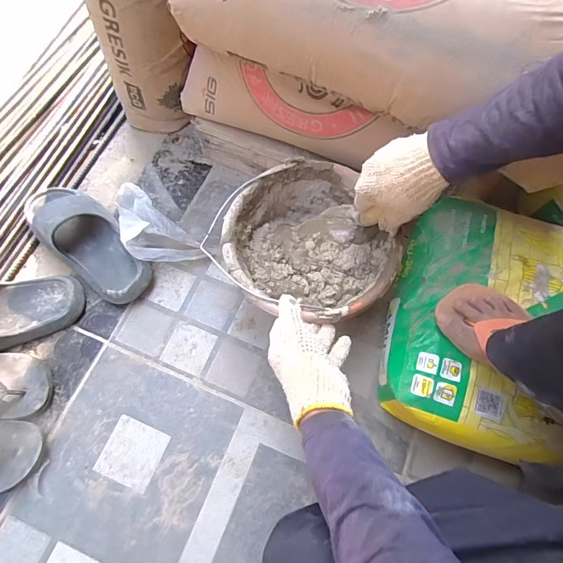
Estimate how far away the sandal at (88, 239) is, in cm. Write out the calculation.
Edge pixels: (33, 194), (143, 293)
True size: about 25.0 cm
Size in pixels = sqrt((143 - 33)^2 + (293 - 194)^2) = 148 px
Focal length: about 390 px
Distance from the camera = focal length * true size / size in pixels = 390 * 25.0 / 148 = 65.9 cm
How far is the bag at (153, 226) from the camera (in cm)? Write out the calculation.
Edge pixels: (121, 185), (199, 259)
True size: about 18.7 cm
Size in pixels = sqrt((199 - 121)^2 + (259 - 185)^2) = 108 px
Distance from the camera = focal length * true size / size in pixels = 390 * 18.7 / 108 = 67.5 cm
